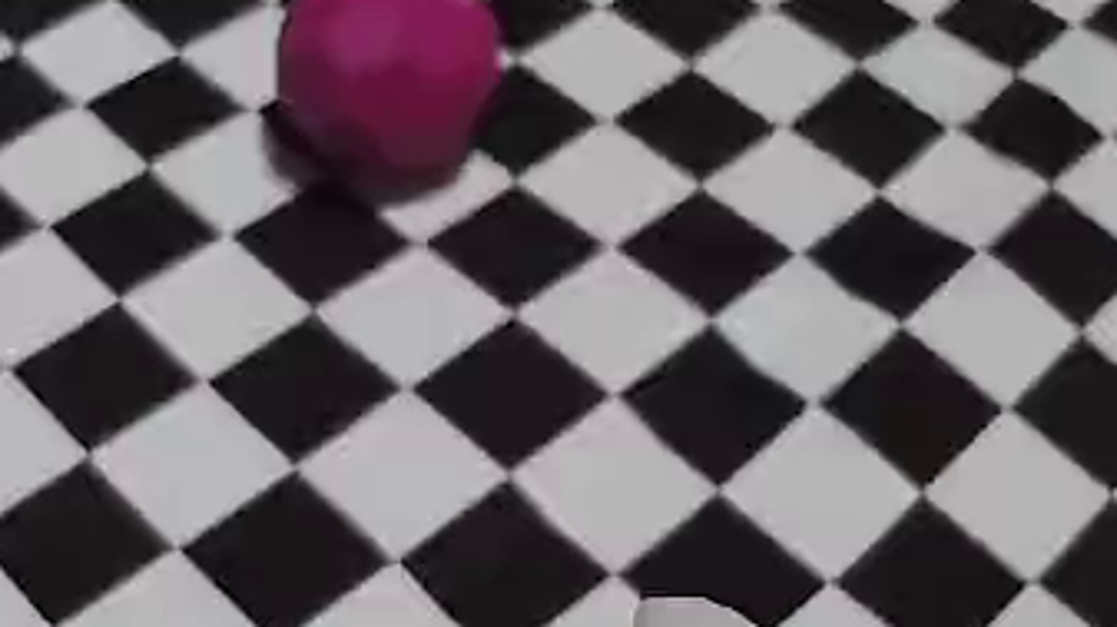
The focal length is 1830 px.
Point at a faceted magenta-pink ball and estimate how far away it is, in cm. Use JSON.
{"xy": [389, 38], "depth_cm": 25.6}
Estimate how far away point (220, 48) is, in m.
0.299
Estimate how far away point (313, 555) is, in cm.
23.3
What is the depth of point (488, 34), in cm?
26.5
